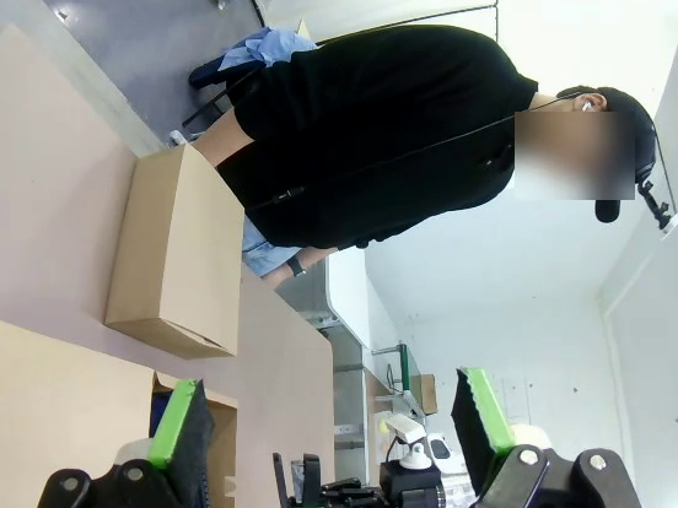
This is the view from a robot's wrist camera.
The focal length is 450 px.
Q1. Tell me how far into the scene the point at <651, 368> sits, measured from the camera. Measure in m. Return JSON.
A1. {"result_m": 2.75}

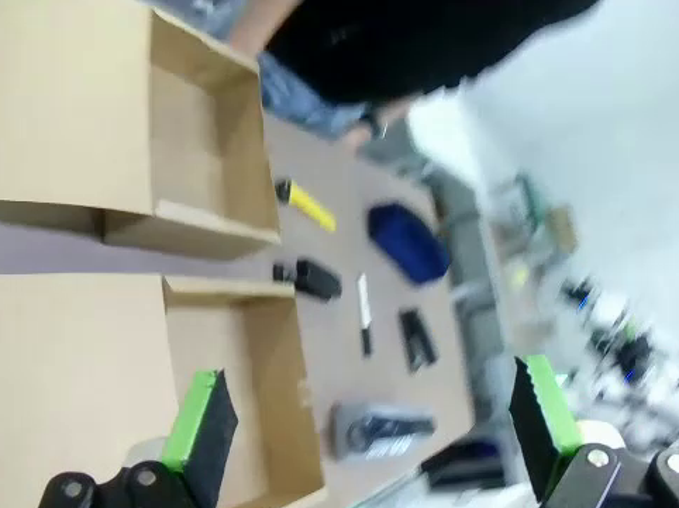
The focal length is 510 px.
Q2. Tell me how far into the scene the point at <38, 110> sits, measured from the camera. Measure in m. Return JSON.
A2. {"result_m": 0.37}

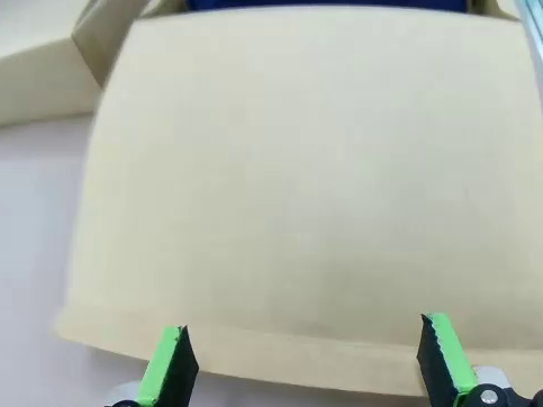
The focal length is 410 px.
Q3. Tell me how far into the scene the point at <344, 118> sits, measured from the camera. Measure in m. Return JSON.
A3. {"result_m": 0.19}

